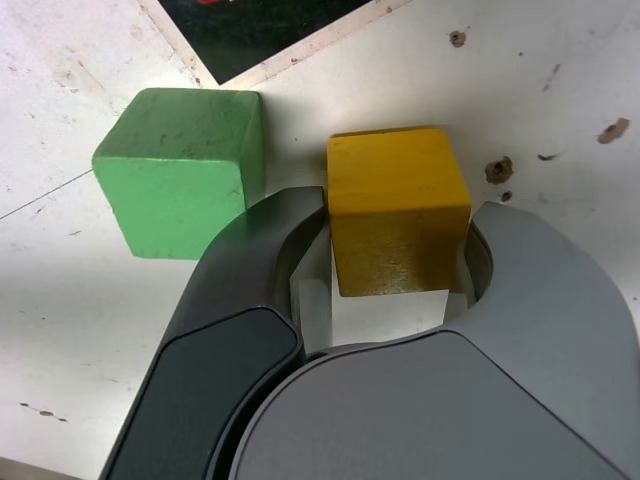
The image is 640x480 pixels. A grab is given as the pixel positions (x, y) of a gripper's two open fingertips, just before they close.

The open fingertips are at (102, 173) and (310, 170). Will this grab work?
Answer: Yes

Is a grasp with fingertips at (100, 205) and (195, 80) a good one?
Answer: No

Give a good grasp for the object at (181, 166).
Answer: [[86, 106], [274, 186]]

